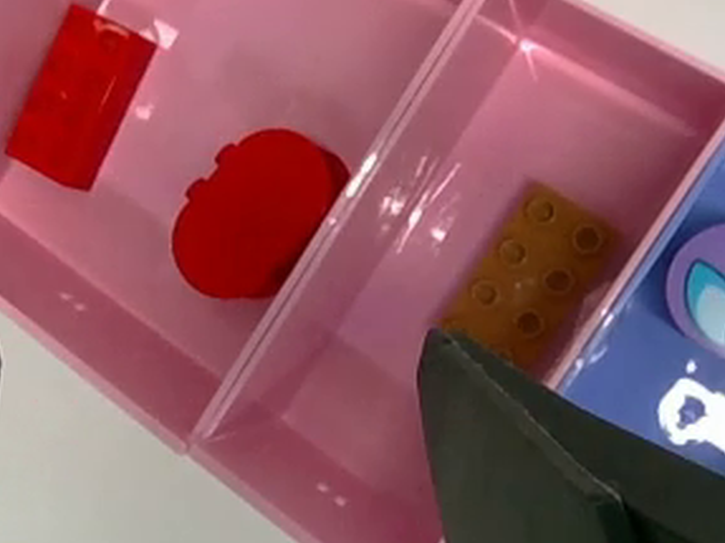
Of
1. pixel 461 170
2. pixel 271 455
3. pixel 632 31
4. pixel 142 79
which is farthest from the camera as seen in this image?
pixel 142 79

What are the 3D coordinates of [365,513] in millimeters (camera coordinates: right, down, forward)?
(0, 76, 323)

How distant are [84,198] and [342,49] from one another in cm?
11.5

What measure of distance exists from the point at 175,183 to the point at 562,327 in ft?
0.48

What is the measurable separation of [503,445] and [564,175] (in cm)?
23.7

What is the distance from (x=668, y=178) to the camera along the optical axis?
33.0 cm

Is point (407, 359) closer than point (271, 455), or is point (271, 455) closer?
point (271, 455)

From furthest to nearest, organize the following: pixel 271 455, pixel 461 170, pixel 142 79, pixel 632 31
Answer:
pixel 142 79, pixel 461 170, pixel 271 455, pixel 632 31

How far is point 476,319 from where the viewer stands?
337 millimetres

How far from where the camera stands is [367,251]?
12.99 inches

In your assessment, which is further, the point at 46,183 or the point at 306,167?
the point at 46,183

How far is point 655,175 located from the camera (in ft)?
1.09

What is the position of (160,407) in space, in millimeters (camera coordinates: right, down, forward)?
(-62, 42, 302)

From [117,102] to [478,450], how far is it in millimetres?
277

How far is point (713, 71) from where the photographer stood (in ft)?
0.86

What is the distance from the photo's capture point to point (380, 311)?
351 mm

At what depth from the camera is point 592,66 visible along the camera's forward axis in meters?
0.33

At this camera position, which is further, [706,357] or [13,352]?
[13,352]

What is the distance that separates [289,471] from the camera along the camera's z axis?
1.038ft

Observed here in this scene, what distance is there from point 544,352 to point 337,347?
0.07 m

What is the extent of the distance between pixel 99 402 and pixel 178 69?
13.2 cm

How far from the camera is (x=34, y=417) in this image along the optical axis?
382 mm

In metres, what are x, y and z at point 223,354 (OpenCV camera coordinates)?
(-0.051, 0.030, 0.362)
